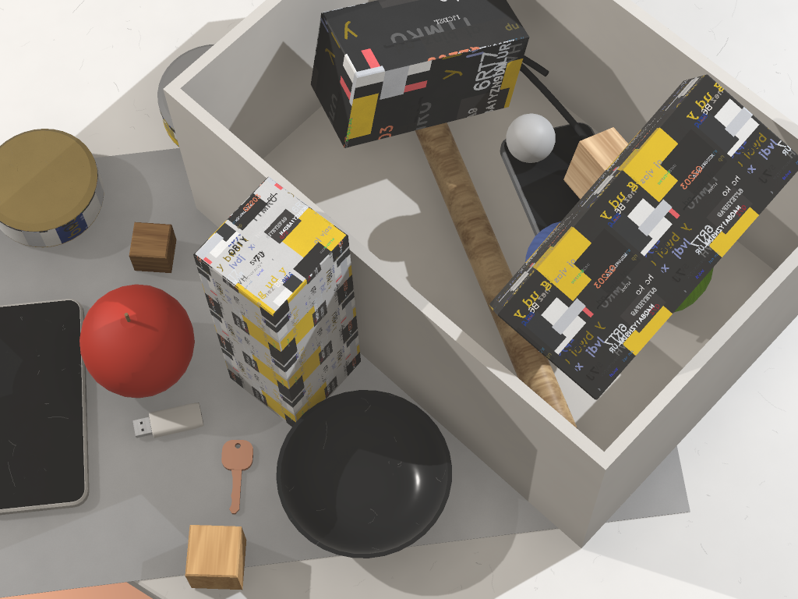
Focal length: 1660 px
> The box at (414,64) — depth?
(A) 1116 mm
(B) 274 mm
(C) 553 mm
A
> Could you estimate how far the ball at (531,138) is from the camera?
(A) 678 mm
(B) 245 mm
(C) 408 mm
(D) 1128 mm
D
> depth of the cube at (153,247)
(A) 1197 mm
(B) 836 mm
A
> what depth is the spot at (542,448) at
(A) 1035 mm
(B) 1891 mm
A
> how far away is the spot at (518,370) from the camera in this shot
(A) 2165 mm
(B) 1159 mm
B
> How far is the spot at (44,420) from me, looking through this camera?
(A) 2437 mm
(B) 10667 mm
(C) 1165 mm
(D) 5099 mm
C
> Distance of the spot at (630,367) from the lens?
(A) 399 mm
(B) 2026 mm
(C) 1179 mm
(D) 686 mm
C
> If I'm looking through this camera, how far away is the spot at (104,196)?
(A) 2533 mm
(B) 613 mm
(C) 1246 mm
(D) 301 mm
C
